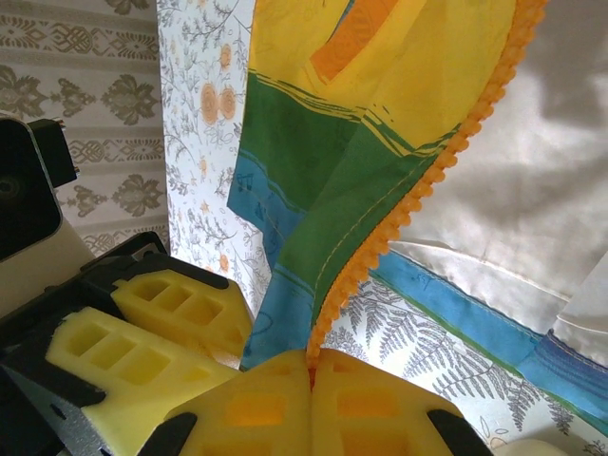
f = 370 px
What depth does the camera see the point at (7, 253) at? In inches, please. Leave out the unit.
4.6
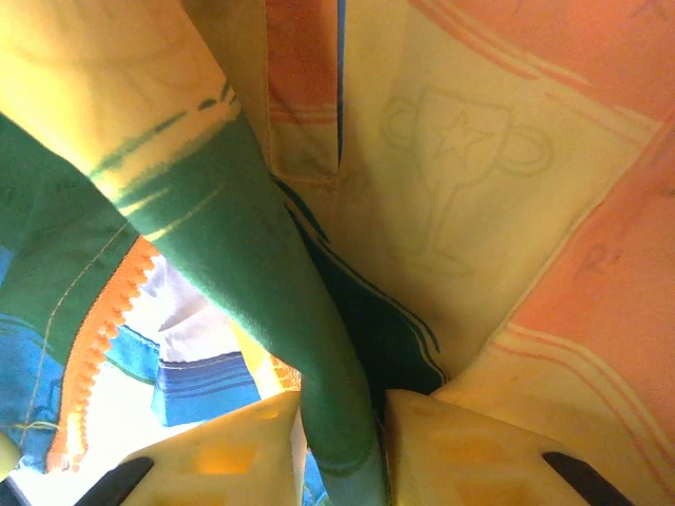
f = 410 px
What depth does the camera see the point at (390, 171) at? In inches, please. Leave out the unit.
3.5
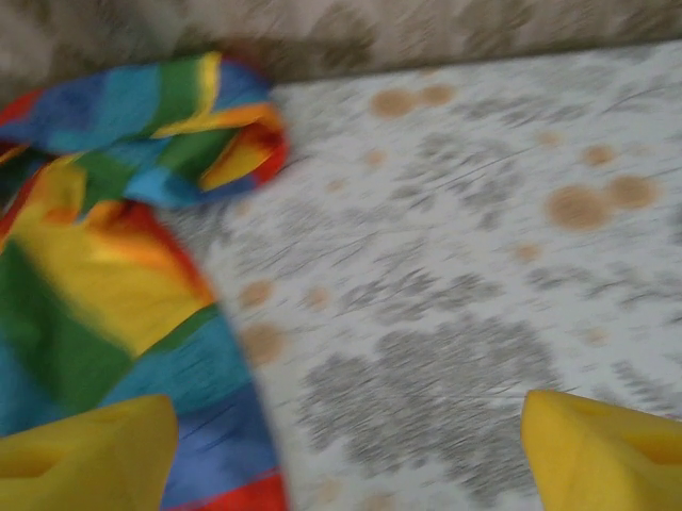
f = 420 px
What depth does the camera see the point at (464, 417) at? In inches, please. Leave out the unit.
9.3
